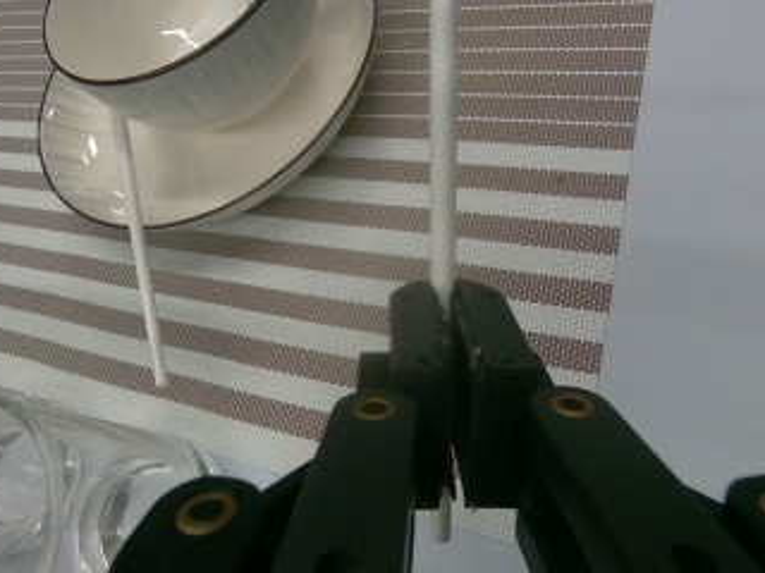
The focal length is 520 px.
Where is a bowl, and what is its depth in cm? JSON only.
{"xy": [187, 63], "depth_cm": 18.4}
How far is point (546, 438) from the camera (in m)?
0.07
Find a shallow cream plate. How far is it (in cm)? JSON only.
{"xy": [209, 173], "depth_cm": 25.1}
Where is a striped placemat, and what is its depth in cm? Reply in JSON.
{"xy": [15, 304], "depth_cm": 26.9}
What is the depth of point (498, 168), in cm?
21.6
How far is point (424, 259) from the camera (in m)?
0.21
